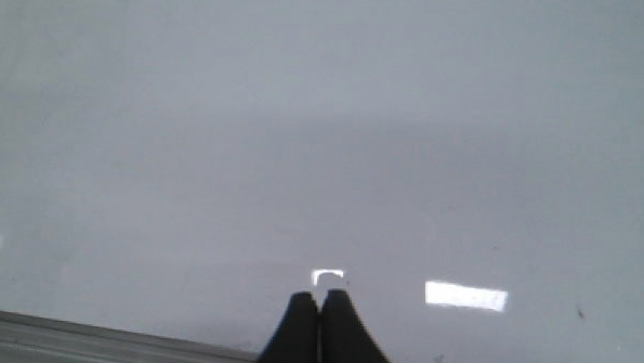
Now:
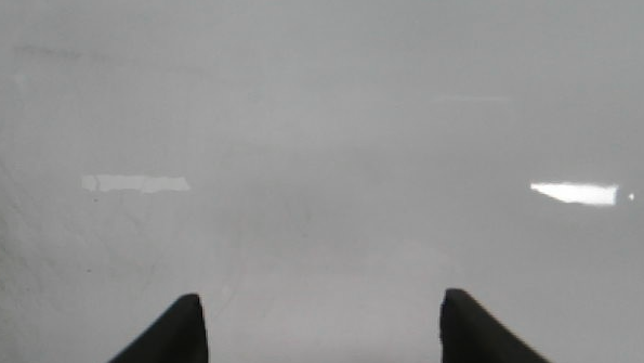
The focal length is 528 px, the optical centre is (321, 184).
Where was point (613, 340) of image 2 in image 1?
[548, 177]
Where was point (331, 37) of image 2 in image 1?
out of view
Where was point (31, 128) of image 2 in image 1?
out of view
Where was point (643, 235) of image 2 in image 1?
[594, 27]
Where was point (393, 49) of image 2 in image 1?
out of view
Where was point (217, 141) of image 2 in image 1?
out of view
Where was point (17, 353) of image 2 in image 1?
out of view
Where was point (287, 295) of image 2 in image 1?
[96, 103]
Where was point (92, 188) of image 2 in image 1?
out of view
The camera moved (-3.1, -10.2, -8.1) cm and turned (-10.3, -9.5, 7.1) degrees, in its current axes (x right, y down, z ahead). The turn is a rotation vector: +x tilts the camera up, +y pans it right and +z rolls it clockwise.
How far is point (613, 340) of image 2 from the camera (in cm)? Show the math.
Match in image 1: (548, 177)
Lens distortion: small
Without the rotation = (548, 177) rotated by (10.3, 9.5, -7.1) degrees = (659, 38)
Disparity in y = 38 − 340 = -302 px
Pixels from centre = 38 − 184 = -146 px
Depth = (focal length × move down − pixels from centre × move ahead) ÷ disparity = (528 × (-10.2) − (-146) × (-8.1)) ÷ (-302) = (-5385.6 − 1182.6) ÷ (-302) = -6568.2 ÷ (-302) = 21.7 cm
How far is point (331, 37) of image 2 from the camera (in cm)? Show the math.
Match in image 1: out of view, so can't triangulate
Depth ≈ 22.9 cm
